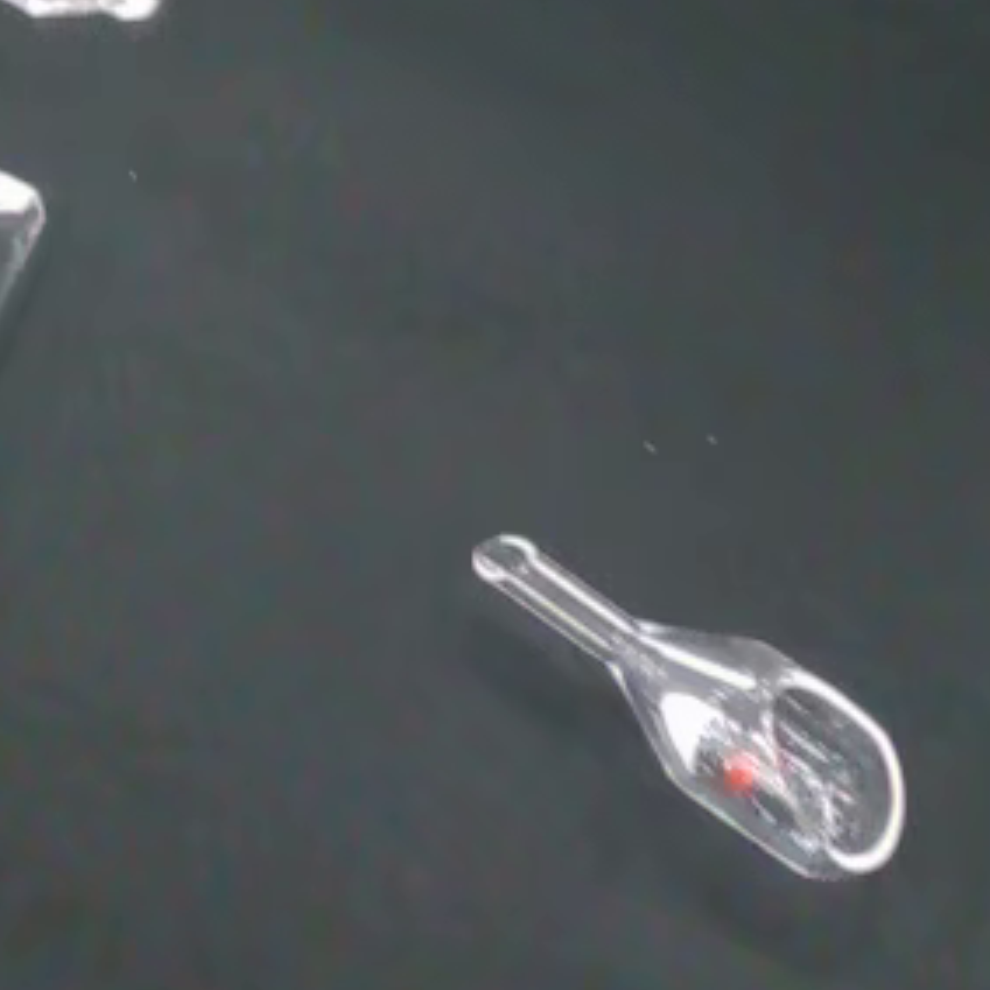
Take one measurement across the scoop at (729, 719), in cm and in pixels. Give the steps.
Physical size ≈ 11.1 cm
Edge pixels: (483, 543), (901, 842)
Size in pixels = √((901 - 483)² + (842 - 543)²) = 514 px
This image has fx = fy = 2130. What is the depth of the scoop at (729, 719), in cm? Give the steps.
Depth = focal length × physical size / size in pixels = 2130 × 11.1 / 514 = 46.0 cm
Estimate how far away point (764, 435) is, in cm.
50.9
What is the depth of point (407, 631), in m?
0.443
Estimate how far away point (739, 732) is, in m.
0.459
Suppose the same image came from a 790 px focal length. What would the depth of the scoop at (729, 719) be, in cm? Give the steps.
Depth = focal length × physical size / size in pixels = 790 × 11.1 / 514 = 17.1 cm
